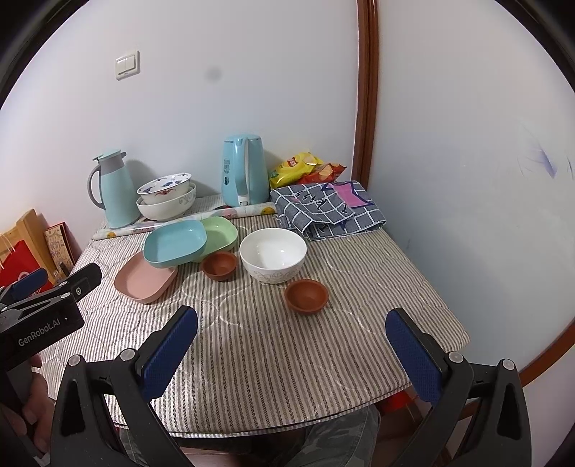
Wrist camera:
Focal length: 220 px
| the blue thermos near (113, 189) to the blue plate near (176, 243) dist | 12.7 inches |
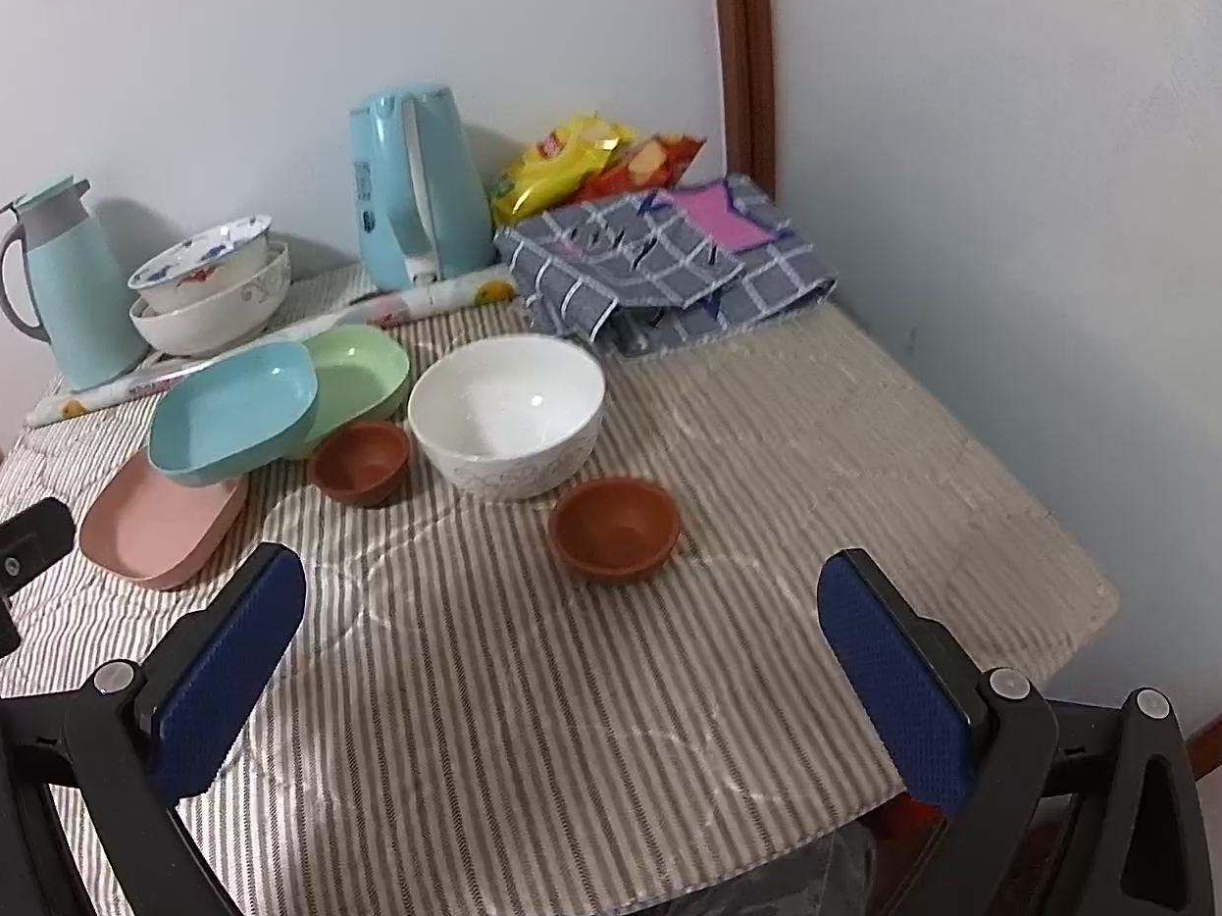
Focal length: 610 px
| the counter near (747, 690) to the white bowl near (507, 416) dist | 9.3 inches |
